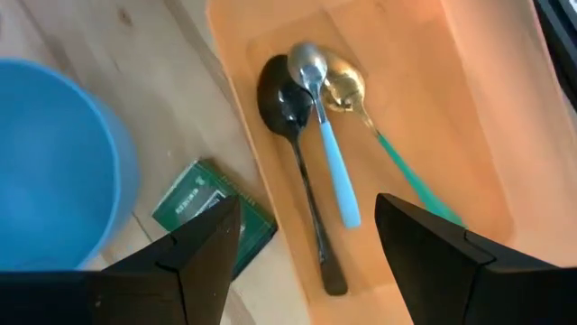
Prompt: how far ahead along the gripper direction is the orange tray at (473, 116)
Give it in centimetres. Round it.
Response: About 14 cm along the axis.

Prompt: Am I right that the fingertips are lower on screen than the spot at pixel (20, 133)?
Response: Yes.

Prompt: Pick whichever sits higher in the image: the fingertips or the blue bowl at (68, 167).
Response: In the image, the blue bowl at (68, 167) appears higher than the fingertips.

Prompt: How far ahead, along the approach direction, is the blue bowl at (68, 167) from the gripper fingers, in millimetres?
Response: Around 132 mm to go.

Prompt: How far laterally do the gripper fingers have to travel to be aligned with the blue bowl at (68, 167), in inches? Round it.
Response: Looks like 8 in left.

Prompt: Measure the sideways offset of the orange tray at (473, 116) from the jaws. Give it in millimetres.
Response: My estimate is 141 mm right.

